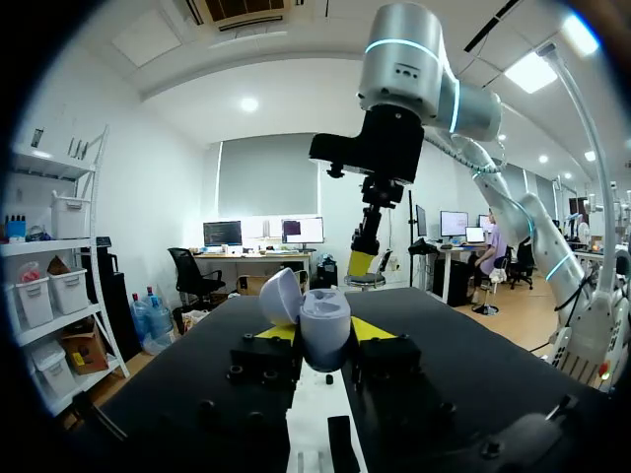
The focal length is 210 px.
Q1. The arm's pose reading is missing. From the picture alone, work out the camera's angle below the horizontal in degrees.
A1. 1°.

